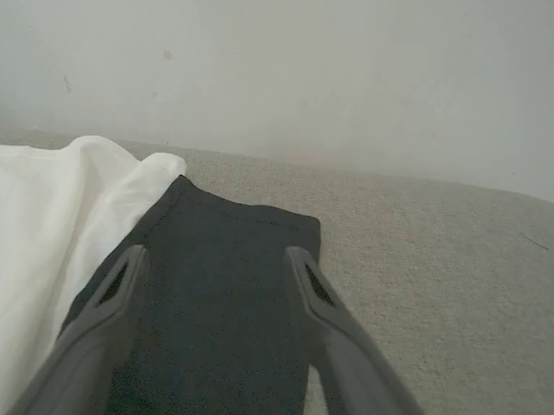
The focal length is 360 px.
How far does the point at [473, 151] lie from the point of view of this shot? 462 millimeters.
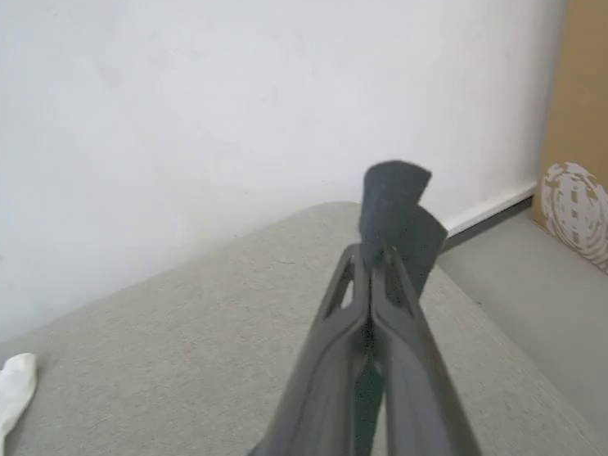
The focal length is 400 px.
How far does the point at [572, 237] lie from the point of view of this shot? 746 millimeters.
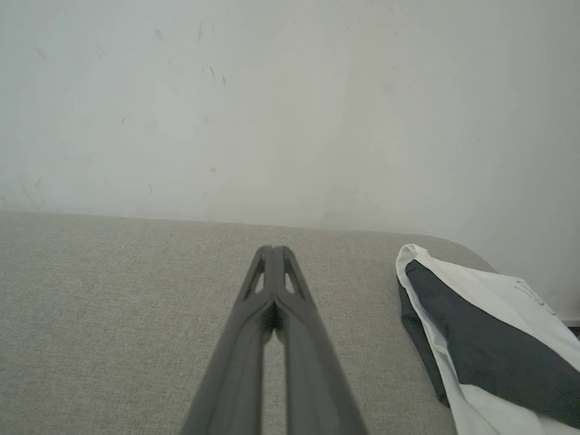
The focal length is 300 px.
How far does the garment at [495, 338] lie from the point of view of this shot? 244 millimeters.
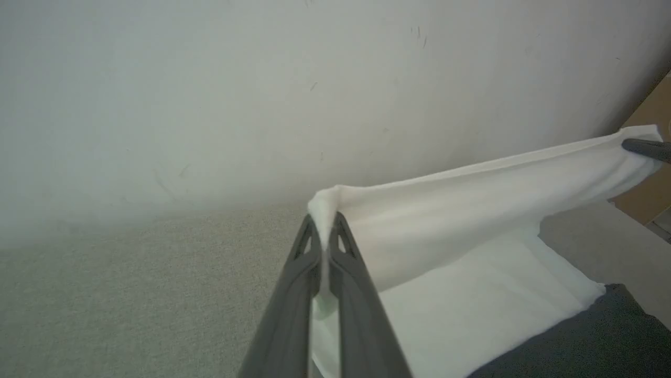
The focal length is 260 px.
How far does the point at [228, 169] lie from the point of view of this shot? 414 millimeters.
